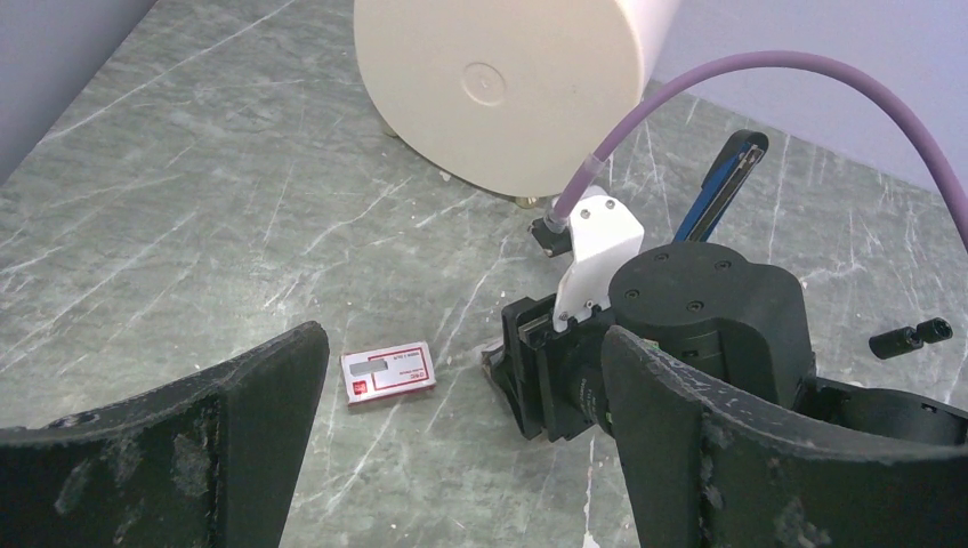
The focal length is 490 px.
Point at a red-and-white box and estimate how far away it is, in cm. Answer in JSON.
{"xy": [388, 371], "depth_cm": 38.1}
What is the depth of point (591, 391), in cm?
28.2
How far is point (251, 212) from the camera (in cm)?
42.0
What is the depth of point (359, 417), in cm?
37.5
